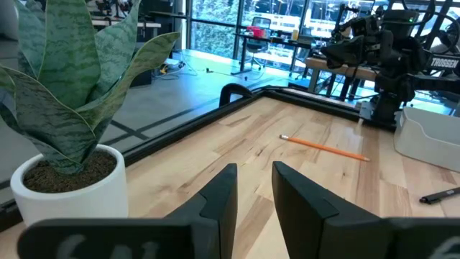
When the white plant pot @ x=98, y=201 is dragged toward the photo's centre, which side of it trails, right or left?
Left
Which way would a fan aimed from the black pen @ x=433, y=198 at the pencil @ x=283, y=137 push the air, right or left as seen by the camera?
Left
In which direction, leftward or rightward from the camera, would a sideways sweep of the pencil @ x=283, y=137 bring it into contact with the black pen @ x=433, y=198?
Rightward
